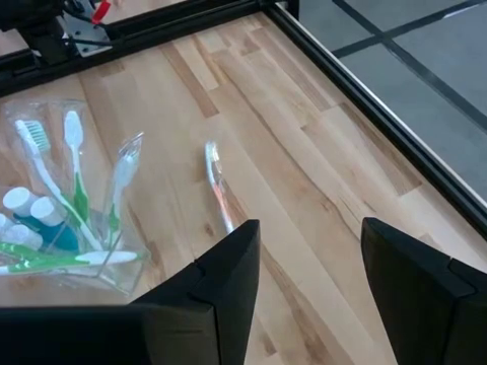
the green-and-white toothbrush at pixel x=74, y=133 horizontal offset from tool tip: Left 0.19 m.
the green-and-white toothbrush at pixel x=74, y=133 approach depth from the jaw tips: 0.18 m.
